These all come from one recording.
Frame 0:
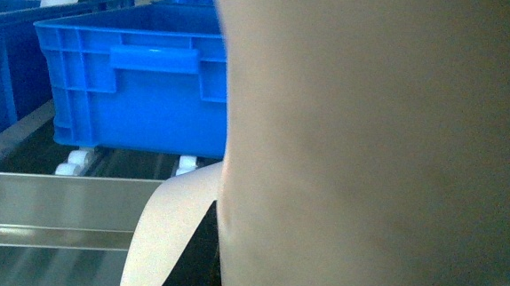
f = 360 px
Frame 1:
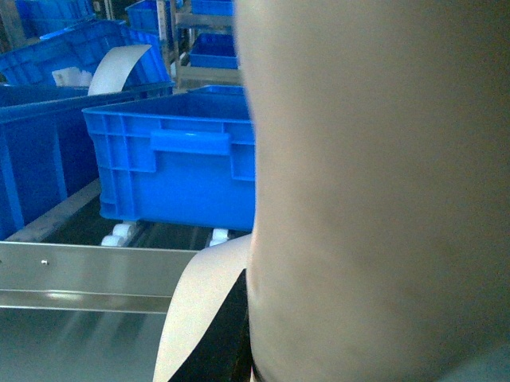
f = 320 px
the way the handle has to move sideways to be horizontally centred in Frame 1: right.
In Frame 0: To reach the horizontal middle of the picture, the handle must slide right.
